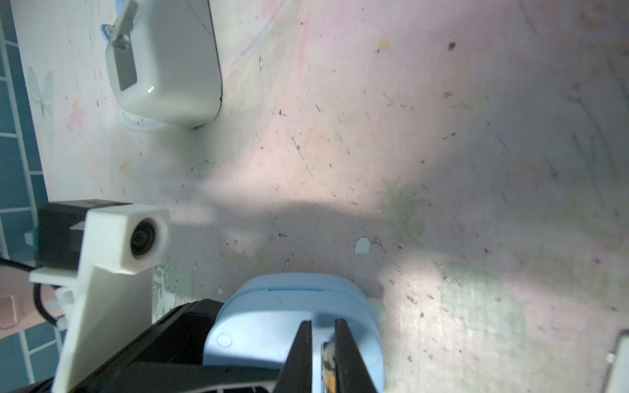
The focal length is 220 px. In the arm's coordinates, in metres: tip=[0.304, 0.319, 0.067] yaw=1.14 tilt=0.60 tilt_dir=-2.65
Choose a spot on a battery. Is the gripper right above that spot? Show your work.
Battery: pixel (328, 369)
Spot straight below the gripper: (322, 326)
Gap right in the image ≈ 0.007 m
Gap up in the image ≈ -0.011 m
Image right, in the arm's axes = (cos(yaw), sin(yaw)) = (cos(1.14), sin(1.14)) = (0.418, 0.909)
Image up, in the arm's axes = (-sin(yaw), cos(yaw)) = (-0.909, 0.418)
Move = gap right * image right + gap up * image up = 0.007 * (0.418, 0.909) + (-0.011) * (-0.909, 0.418) = (0.013, 0.002) m
Target = tip + move = (0.304, 0.319) + (0.013, 0.002) = (0.317, 0.321) m
Distance to move = sqrt(0.013^2 + 0.002^2) = 0.013 m
Lined up (within 0.02 m)? 0.013 < 0.02, so yes
